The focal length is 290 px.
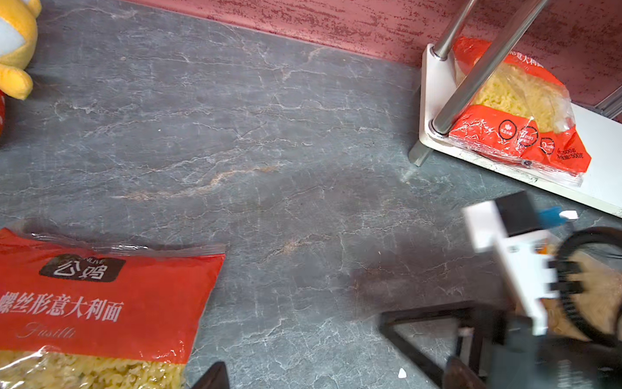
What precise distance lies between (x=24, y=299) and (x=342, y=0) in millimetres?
514

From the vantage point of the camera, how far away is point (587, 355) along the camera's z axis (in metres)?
0.153

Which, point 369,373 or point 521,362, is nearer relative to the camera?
point 521,362

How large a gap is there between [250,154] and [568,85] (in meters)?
0.718

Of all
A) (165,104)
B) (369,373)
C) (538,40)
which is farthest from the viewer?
(538,40)

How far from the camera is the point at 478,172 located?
0.447 meters

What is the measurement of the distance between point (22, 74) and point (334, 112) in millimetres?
338

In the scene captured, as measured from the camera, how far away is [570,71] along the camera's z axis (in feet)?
1.921

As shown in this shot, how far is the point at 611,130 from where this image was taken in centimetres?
46.8

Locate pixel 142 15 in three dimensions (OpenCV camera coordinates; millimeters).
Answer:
(-244, -244, 464)

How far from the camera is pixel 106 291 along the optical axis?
0.232m

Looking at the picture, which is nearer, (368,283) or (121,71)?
(368,283)

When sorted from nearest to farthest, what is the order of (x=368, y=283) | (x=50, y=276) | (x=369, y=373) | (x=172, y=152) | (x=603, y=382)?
(x=603, y=382)
(x=50, y=276)
(x=369, y=373)
(x=368, y=283)
(x=172, y=152)

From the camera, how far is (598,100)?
650mm

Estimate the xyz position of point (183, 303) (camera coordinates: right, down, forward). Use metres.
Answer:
(-0.103, 0.083, 0.246)

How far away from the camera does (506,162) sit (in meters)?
0.350

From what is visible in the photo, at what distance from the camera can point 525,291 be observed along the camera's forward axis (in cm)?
17.3

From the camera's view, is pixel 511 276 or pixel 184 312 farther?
pixel 184 312

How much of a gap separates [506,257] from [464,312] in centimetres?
4.5

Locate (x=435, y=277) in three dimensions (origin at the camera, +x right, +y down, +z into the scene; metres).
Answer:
(0.153, 0.096, 0.343)

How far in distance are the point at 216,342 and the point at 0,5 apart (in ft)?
1.209

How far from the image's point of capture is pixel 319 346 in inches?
11.18

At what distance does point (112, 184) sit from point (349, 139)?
289 millimetres
